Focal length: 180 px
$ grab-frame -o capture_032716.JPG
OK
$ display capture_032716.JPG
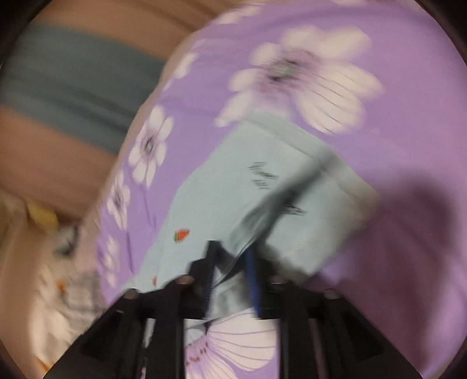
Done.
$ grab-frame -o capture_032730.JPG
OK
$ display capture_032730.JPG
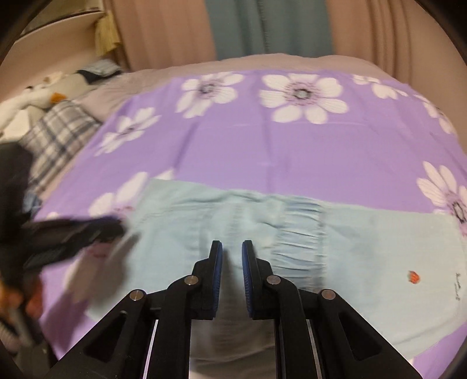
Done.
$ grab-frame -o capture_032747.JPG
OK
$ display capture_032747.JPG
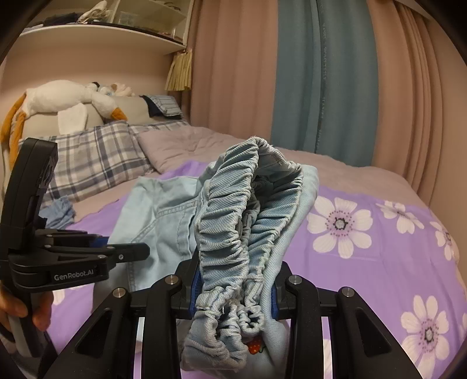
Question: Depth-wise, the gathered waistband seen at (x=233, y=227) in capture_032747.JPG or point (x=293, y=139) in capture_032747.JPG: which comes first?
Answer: the gathered waistband seen at (x=233, y=227) in capture_032747.JPG

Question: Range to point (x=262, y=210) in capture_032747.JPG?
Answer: about 11 centimetres

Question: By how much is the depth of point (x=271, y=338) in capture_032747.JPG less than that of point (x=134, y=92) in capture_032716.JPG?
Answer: 91 centimetres

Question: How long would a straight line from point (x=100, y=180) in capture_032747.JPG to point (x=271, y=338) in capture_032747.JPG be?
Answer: about 84 centimetres

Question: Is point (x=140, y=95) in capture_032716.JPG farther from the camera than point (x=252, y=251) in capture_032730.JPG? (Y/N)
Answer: Y

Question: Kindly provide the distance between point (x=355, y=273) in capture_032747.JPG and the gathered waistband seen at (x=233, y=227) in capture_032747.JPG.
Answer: about 43 centimetres

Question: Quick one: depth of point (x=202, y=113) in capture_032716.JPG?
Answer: about 25 centimetres

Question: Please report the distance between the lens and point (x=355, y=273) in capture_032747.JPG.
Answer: about 34 centimetres

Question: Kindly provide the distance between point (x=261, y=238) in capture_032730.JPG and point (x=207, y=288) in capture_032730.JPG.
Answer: about 8 centimetres

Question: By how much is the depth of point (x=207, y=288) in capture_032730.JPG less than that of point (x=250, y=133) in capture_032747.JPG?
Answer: 131 centimetres

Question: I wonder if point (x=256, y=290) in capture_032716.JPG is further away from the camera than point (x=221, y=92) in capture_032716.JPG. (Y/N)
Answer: N

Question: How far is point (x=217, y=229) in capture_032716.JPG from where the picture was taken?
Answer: about 12 centimetres

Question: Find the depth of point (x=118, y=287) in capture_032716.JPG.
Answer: about 37 centimetres

